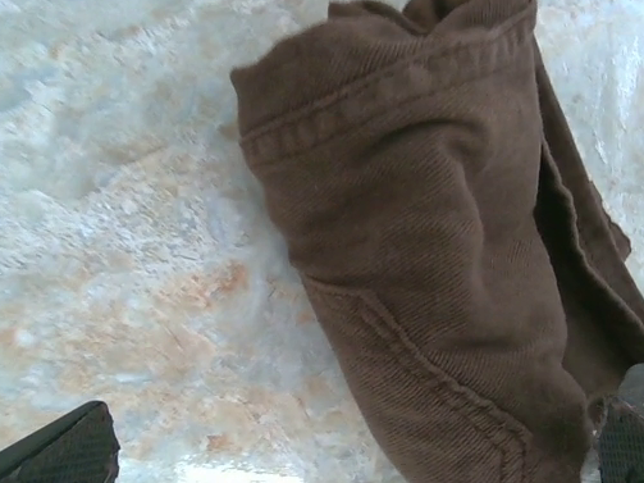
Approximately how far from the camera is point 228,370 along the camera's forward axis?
0.639ft

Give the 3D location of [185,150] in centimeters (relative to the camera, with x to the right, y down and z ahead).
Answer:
(-5.2, -3.4, 19.4)

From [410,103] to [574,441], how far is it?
4.57 inches

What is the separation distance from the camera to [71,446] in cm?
8.2

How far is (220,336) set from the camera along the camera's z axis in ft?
0.638

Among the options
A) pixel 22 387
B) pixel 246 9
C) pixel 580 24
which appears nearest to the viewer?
pixel 22 387

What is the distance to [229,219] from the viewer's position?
0.199 m

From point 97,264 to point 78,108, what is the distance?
0.055 m

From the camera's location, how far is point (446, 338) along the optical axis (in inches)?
5.96

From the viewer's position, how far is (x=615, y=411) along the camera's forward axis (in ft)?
0.280

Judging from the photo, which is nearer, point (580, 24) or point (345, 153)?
point (345, 153)

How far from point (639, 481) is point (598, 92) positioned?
0.919 ft

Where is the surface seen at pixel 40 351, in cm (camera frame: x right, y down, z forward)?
(-9.4, 3.7, 17.0)

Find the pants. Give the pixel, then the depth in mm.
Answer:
[426,224], 145 mm

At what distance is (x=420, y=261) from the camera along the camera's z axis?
0.147 meters

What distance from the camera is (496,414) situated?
15.1cm

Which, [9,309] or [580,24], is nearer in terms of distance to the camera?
[9,309]

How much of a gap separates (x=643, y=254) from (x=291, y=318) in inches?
9.39
